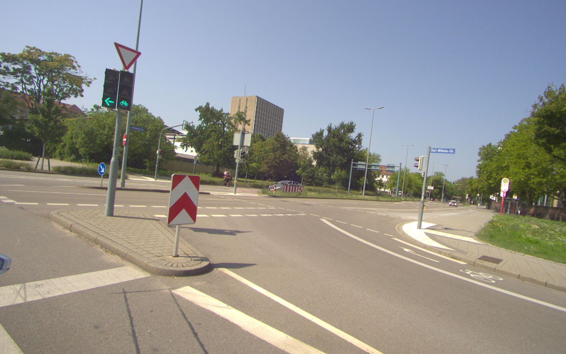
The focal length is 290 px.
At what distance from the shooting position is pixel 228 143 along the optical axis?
44593 millimetres

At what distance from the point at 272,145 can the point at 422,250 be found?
54868 millimetres

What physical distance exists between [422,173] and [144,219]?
438 inches

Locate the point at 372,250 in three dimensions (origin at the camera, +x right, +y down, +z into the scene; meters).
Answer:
(2.37, 1.70, 7.84)

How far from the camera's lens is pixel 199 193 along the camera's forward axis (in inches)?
191

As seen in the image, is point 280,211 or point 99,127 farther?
point 99,127

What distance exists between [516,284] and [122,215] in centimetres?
915

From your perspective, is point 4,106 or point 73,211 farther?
point 4,106

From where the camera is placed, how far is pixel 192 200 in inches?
182

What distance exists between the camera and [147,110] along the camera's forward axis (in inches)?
1388

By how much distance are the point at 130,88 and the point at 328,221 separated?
8230 millimetres

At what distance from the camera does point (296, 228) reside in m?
9.29

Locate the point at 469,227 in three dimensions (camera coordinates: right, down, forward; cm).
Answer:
(962, 213, 1511)

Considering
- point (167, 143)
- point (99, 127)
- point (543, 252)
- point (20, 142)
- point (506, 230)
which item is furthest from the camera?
point (20, 142)

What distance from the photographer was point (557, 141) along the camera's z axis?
19669 mm

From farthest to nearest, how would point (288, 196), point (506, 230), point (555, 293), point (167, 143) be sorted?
point (167, 143), point (288, 196), point (506, 230), point (555, 293)

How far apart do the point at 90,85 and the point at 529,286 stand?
65991 mm

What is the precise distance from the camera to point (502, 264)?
26.4ft

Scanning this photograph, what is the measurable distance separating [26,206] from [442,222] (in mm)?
17765

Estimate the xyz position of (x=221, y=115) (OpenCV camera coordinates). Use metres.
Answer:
(-10.03, -10.62, 46.19)

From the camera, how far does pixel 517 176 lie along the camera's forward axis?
4394cm

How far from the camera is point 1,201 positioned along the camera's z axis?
7.27m

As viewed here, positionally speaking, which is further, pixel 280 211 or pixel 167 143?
pixel 167 143
